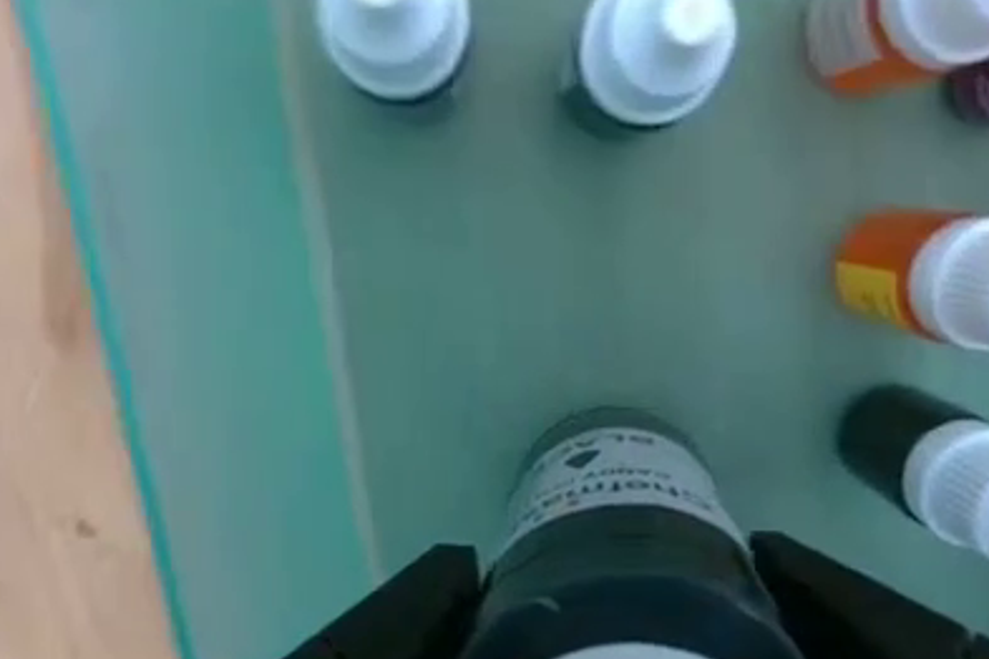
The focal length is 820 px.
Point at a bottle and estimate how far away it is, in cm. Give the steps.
Pixel: (982, 282)
Edge pixels: (972, 347), (983, 216)
Span in the image = √((983 - 972)² + (347 - 216)²) = 131 px
Actual span ≈ 1.6 cm
Depth = focal length × actual span / span in the image = 820 × 1.6 / 131 = 10.0 cm
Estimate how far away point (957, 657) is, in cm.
6.9
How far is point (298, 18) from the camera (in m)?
0.12
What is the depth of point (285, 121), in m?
0.12
